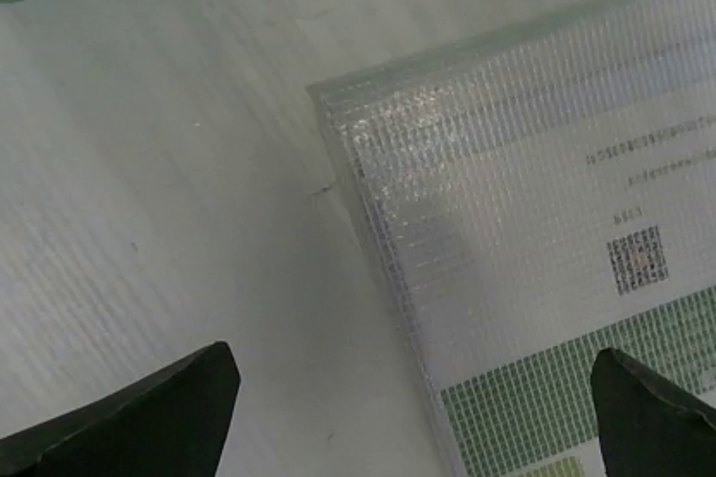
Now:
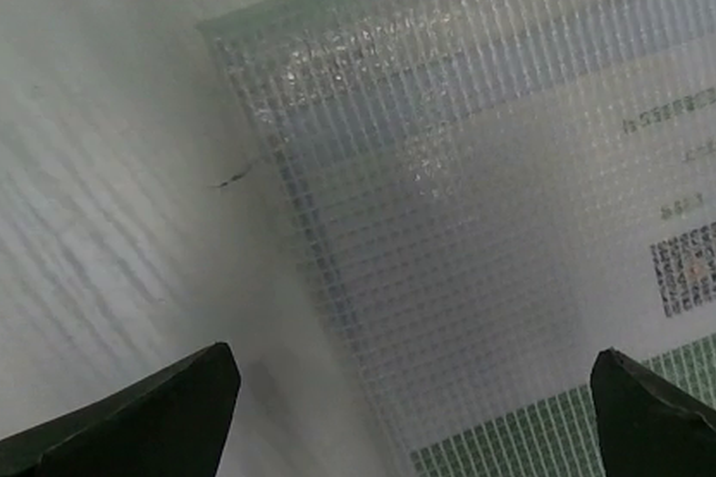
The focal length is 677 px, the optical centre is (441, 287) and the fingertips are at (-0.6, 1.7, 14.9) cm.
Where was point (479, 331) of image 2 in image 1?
[491, 299]
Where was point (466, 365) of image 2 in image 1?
[481, 324]
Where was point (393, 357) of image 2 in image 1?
[430, 317]
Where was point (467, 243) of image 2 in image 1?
[483, 236]
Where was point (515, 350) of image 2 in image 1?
[516, 314]
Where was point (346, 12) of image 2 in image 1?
[407, 81]
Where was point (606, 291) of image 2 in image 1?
[577, 274]
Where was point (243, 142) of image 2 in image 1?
[335, 164]
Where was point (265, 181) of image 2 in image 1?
[347, 191]
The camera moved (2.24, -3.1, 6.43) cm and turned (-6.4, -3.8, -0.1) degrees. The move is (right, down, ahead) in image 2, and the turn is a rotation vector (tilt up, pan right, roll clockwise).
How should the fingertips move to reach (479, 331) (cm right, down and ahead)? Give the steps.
Same point in image 1: (491, 299)
Lens distortion: small
With the camera's turn undone = (491, 299) rotated by (6.4, 3.8, 0.1) degrees = (537, 223)
Disparity in y = 223 - 331 = -108 px
Pixels from centre = 223 - 287 = -64 px
Depth = (focal length × move down - pixels from centre × move ahead) / disparity = (677 × (-3.1) - (-64) × 6.43) / (-108) = (-2098.7 - (-411.52)) / (-108) = -1687.18 / (-108) = 15.6 cm
Right of the camera = (x - centre x) × depth / focal length = (479 - 441) × 15.6 / 677 = 0.9 cm
Down from the camera = (y - centre y) × depth / focal length = (331 - 287) × 15.6 / 677 = 1.0 cm
From the fingertips = (right, down, depth) - fingertips = (0.9, 1.0, 15.6) - (-0.6, 1.7, 14.9) = (1.5, -0.7, 0.7) cm
Would the fingertips close on that exact spot? maybe
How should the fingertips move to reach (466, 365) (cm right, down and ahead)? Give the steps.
Same point in image 1: (481, 324)
Lens distortion: small
With the camera's turn undone = (481, 324) rotated by (6.4, 3.8, 0.1) degrees = (526, 248)
Disparity in y = 248 - 365 = -117 px
Pixels from centre = 248 - 287 = -39 px
Depth = (focal length × move down - pixels from centre × move ahead) / disparity = (677 × (-3.1) - (-39) × 6.43) / (-117) = (-2098.7 - (-250.77)) / (-117) = -1847.93 / (-117) = 15.8 cm
Right of the camera = (x - centre x) × depth / focal length = (466 - 441) × 15.8 / 677 = 0.6 cm
Down from the camera = (y - centre y) × depth / focal length = (365 - 287) × 15.8 / 677 = 1.8 cm
From the fingertips = (right, down, depth) - fingertips = (0.6, 1.8, 15.8) - (-0.6, 1.7, 14.9) = (1.2, 0.1, 0.9) cm
Would the fingertips close on that exact spot? yes
